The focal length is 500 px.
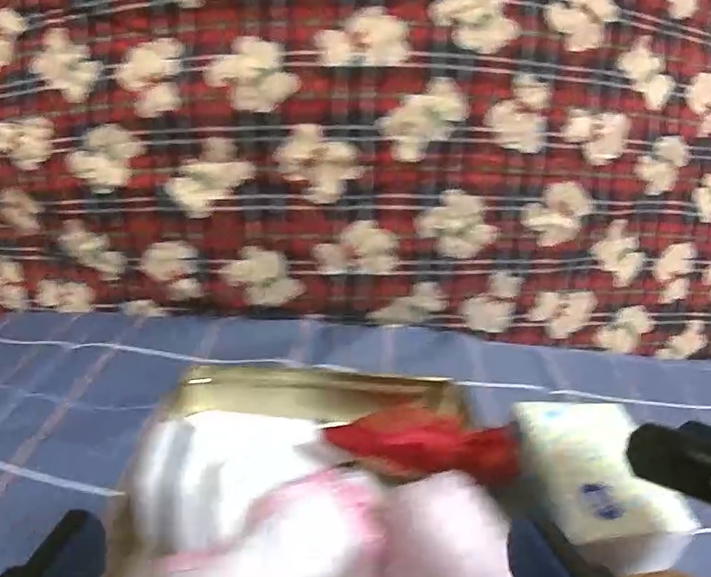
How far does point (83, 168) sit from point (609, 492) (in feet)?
1.668

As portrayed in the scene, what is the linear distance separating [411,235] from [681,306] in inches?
14.28

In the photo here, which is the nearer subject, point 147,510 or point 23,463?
point 147,510

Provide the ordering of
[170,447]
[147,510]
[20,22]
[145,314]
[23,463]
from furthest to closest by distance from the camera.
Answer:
[145,314] > [20,22] > [23,463] > [170,447] > [147,510]

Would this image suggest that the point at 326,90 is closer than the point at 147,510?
No

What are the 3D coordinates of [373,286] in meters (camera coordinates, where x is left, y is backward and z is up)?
(-0.018, -0.496, 0.003)

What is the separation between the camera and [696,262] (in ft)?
1.640

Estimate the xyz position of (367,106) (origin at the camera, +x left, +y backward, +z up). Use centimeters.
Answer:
(-1.3, -41.8, 16.3)

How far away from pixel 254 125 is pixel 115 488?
0.319 m

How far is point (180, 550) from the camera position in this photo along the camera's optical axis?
0.208 m

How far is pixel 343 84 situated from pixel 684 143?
0.372 m

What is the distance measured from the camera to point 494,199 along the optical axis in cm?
46.2

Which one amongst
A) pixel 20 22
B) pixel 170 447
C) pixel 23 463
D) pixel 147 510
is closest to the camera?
pixel 147 510

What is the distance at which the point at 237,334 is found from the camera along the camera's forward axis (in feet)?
1.557

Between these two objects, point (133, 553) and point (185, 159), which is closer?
point (133, 553)

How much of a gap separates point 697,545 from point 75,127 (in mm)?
631

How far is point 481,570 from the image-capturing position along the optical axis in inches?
5.78

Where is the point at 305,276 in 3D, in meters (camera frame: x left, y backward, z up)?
(0.049, -0.488, 0.012)

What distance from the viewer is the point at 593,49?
1.316ft

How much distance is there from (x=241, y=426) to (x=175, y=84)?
30.6 cm

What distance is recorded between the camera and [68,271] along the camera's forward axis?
492 millimetres

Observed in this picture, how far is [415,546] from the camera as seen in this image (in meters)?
0.162

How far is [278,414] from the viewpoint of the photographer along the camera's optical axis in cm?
34.2
